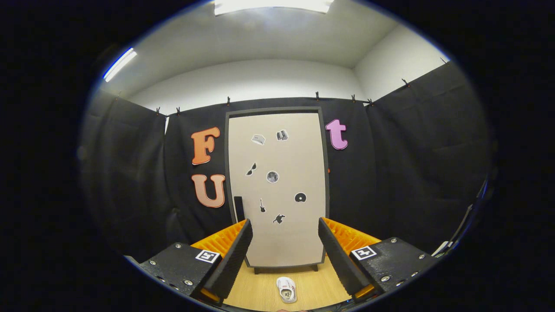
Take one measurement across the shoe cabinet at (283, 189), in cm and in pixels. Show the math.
Physical span: about 35.9 cm
Endpoints: (230, 192), (328, 187)
Span in the image = sqrt((328 - 230)^2 + (192 - 187)^2) = 98 px
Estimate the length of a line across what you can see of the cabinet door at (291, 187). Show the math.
Physical span: about 36.0 cm
Endpoints: (230, 191), (328, 186)
Span in the image = sqrt((328 - 230)^2 + (191 - 186)^2) = 98 px
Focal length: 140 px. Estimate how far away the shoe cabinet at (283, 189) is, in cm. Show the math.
Depth = focal length * physical span / span in the image = 140 * 35.9 / 98 = 51.3 cm
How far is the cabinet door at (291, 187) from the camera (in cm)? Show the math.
Depth = focal length * physical span / span in the image = 140 * 36.0 / 98 = 51.4 cm
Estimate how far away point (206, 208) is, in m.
0.937
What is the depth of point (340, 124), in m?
1.071
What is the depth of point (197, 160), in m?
0.973
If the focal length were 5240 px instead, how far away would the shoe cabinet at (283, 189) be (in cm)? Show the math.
Depth = focal length * physical span / span in the image = 5240 * 35.9 / 98 = 1919.6 cm
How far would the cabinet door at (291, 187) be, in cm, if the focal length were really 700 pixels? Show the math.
Depth = focal length * physical span / span in the image = 700 * 36.0 / 98 = 257.1 cm
